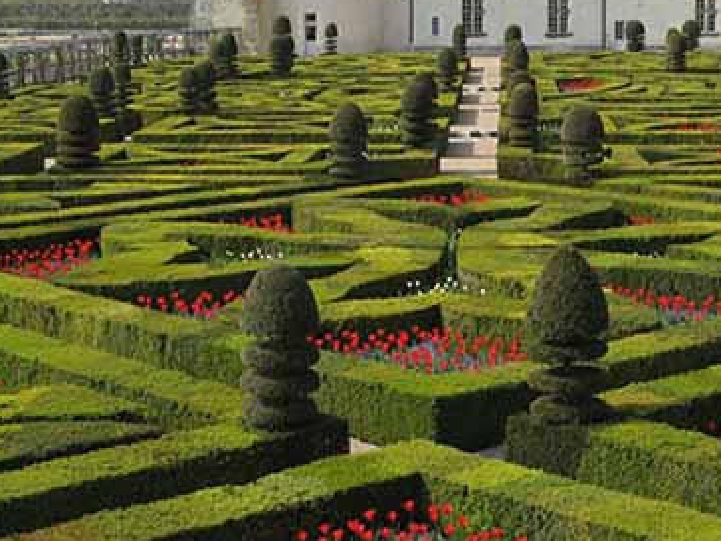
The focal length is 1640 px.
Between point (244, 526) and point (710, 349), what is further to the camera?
point (710, 349)

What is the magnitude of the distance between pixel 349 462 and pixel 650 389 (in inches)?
94.5

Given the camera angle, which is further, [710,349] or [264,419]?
[710,349]

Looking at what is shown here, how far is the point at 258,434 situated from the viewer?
946 centimetres

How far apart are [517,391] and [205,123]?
57.9ft

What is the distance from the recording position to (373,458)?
30.2 feet

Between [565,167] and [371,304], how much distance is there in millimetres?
8214

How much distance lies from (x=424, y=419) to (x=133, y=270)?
188 inches

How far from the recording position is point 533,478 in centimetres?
873

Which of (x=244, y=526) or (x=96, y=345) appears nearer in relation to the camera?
(x=244, y=526)

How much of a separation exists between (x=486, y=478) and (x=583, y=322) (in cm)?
138

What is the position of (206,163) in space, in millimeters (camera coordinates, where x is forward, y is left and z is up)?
(22280, 2049, 1441)

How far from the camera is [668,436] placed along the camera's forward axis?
372 inches

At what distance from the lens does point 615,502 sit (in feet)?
27.4

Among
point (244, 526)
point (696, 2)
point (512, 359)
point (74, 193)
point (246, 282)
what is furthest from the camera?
point (696, 2)

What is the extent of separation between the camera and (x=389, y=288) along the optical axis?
13860mm

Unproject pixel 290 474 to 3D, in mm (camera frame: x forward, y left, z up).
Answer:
(8892, 373, -1094)

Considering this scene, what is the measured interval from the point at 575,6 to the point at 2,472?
50.8m

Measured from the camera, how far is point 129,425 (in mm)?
9743

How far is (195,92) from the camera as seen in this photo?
97.9 ft

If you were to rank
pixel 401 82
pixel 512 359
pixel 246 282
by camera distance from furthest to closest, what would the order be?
pixel 401 82
pixel 246 282
pixel 512 359

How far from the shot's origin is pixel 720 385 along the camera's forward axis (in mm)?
10520

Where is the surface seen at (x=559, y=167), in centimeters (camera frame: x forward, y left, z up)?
(2070, -253, 131)
